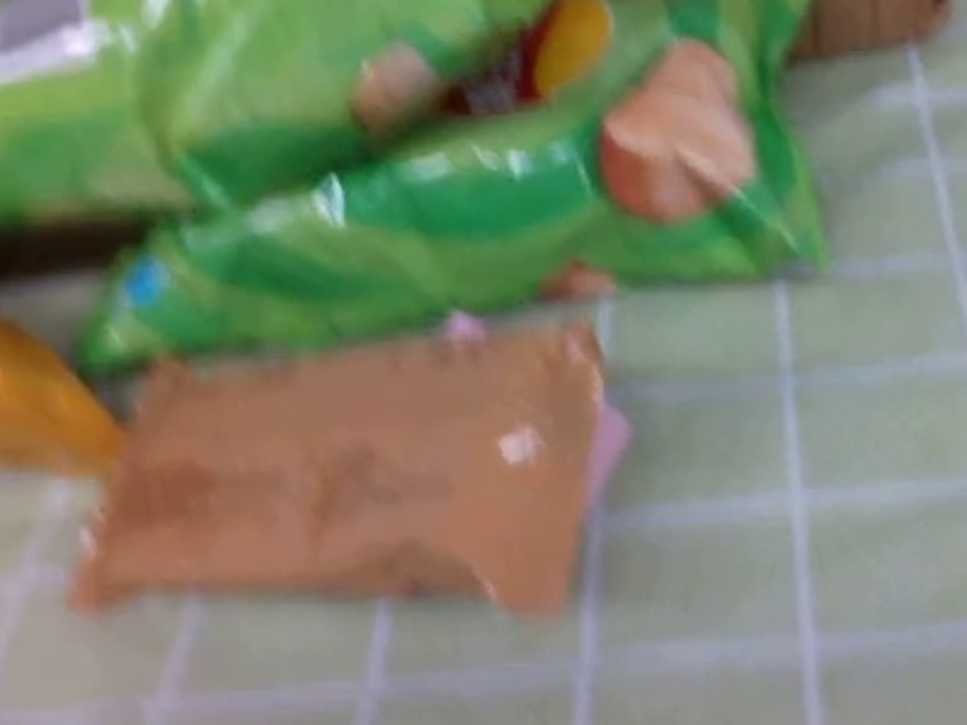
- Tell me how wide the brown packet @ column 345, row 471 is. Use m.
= 0.054
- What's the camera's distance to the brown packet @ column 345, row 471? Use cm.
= 31.4
